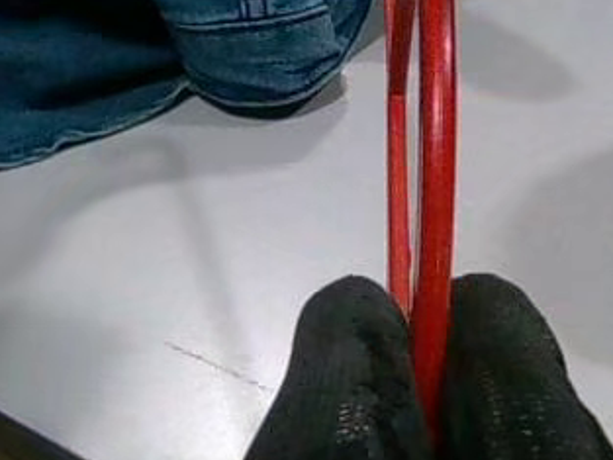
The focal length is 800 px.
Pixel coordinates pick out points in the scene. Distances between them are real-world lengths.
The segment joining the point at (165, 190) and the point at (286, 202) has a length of 46 mm.
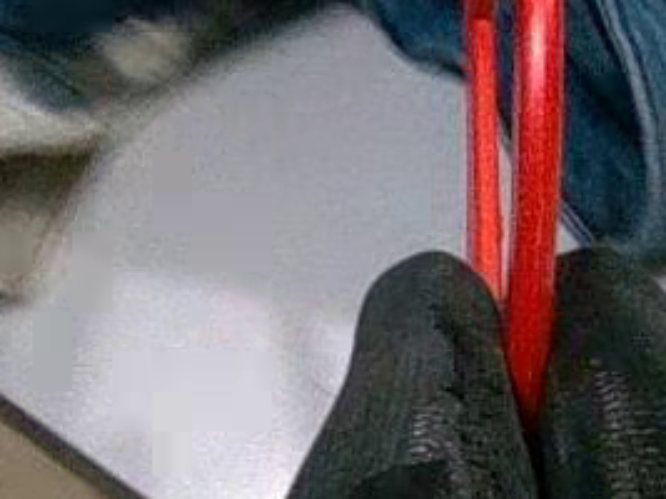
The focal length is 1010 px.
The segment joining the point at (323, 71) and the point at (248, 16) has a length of 49 mm.
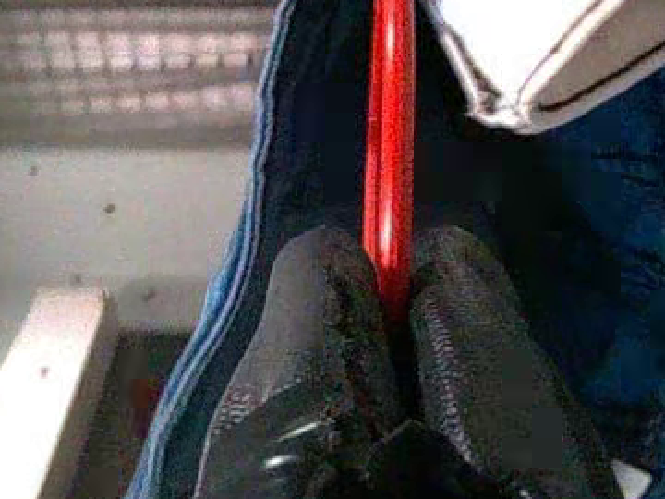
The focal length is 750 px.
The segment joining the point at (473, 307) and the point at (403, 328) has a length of 9 mm.
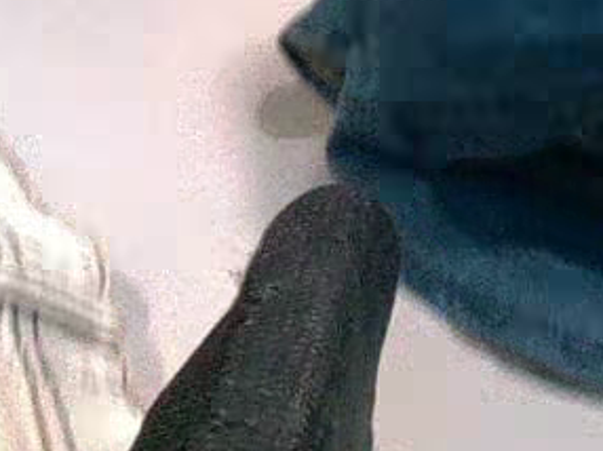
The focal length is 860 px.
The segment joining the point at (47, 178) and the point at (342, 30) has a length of 103 mm.
